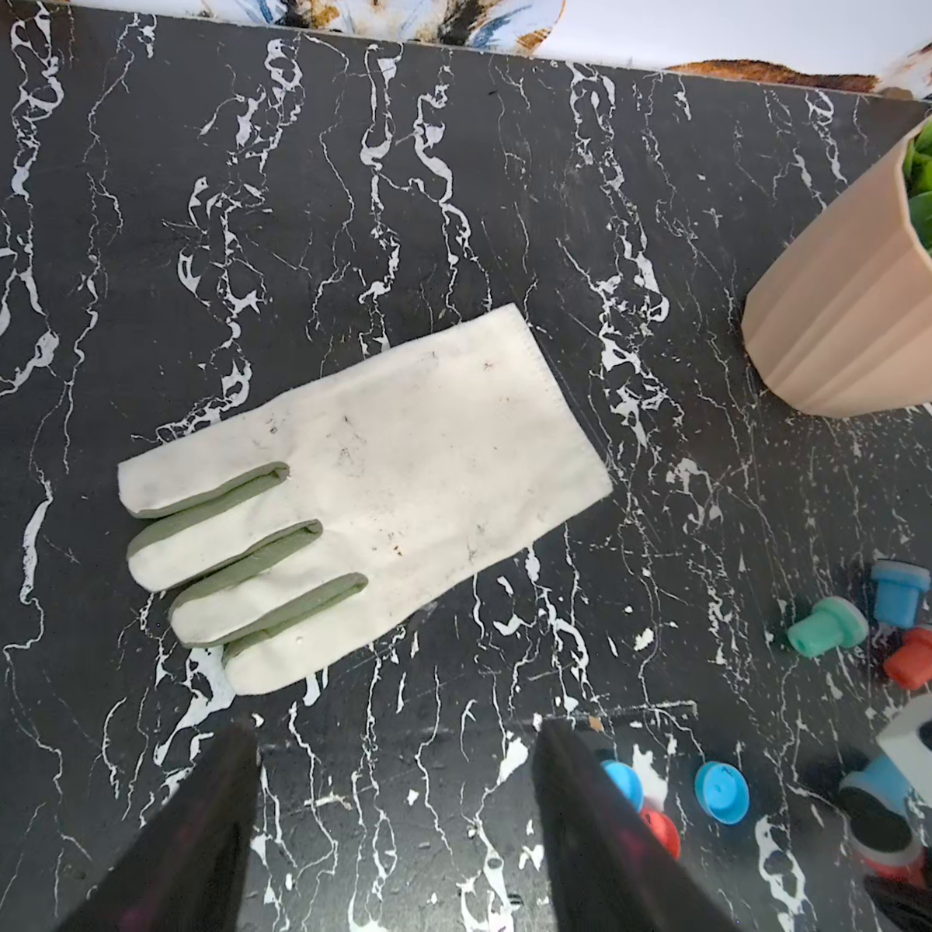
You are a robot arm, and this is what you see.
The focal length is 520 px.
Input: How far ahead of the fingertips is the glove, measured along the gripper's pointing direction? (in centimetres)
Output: approx. 18.4 centimeters
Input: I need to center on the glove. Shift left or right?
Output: left
